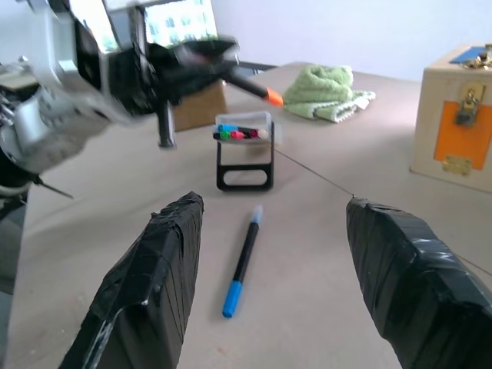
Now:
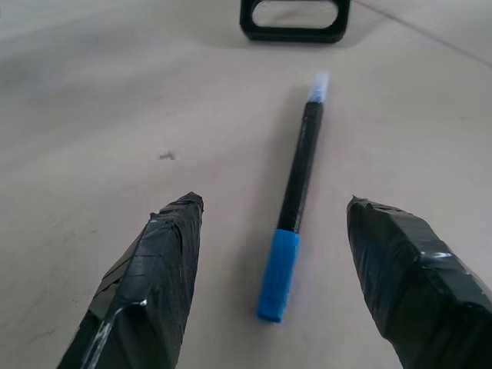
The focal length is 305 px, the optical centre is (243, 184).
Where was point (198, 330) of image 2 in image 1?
[202, 324]
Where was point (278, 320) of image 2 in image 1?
[231, 316]
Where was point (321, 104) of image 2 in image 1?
[258, 224]
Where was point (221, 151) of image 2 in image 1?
[211, 252]
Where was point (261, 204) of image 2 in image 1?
[228, 274]
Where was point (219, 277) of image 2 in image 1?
[210, 304]
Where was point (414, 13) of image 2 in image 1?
[310, 168]
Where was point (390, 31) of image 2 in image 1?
[296, 180]
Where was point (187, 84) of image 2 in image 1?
hidden
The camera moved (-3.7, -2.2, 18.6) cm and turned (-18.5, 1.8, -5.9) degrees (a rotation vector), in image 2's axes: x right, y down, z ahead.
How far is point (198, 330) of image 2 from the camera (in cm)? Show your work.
In image 1: (202, 324)
Lens distortion: small
Corrected for the turn = (202, 324) rotated by (18.5, -1.8, 5.9) degrees = (188, 213)
Shift in y = 213 - 330 = -117 px
Pixels from centre = 213 - 184 = 29 px
Depth = (focal length * move down - pixels from centre * move ahead) / shift = (305 * (-2.2) - 29 * 18.6) / (-117) = (-671 - 539.4) / (-117) = -1210.4 / (-117) = 10.3 cm
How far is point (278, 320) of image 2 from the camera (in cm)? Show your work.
In image 1: (231, 316)
Lens distortion: small
Corrected for the turn = (231, 316) rotated by (18.5, -1.8, 5.9) degrees = (215, 208)
Shift in y = 208 - 320 = -112 px
Pixels from centre = 208 - 184 = 24 px
Depth = (focal length * move down - pixels from centre * move ahead) / shift = (305 * (-2.2) - 24 * 18.6) / (-112) = (-671 - 446.4) / (-112) = -1117.4 / (-112) = 10.0 cm
